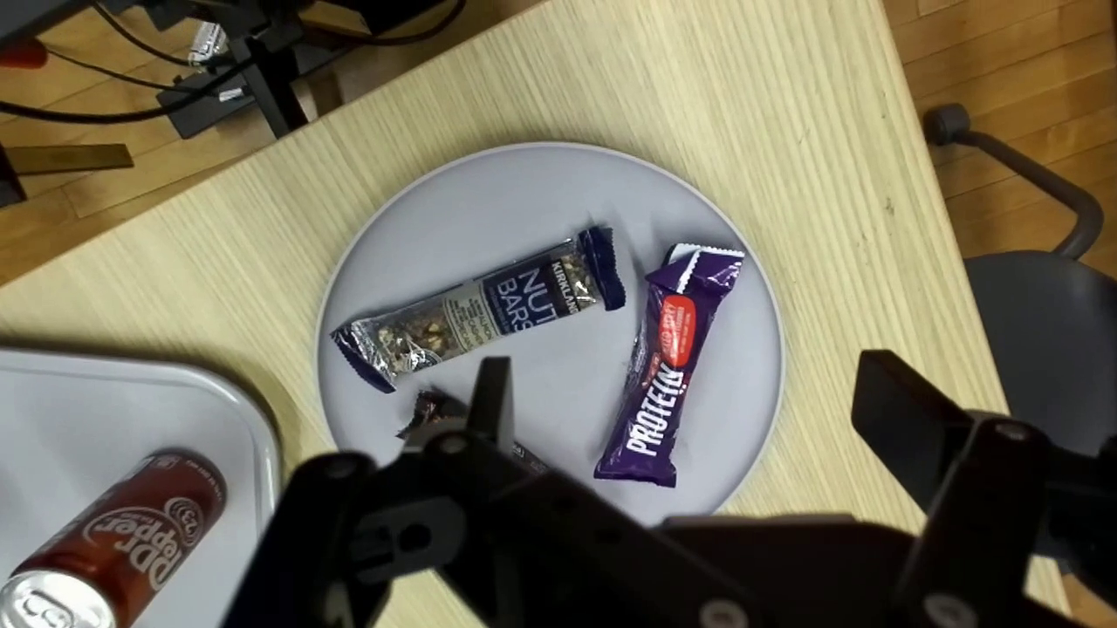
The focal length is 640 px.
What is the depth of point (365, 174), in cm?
34.1
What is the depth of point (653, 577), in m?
0.074
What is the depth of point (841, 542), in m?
0.089
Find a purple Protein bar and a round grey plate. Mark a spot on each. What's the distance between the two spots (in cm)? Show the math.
Purple Protein bar: at (692, 282), depth ~ 33.2 cm
Round grey plate: at (506, 201), depth ~ 34.1 cm
Difference in the image plane ~ 10.7 cm
Depth difference = 34.1 - 33.2 = 0.9 cm
Total distance = sqrt(difference in the image plane**2 + depth difference**2) = sqrt(10.7**2 + 0.9**2) = 10.7 cm
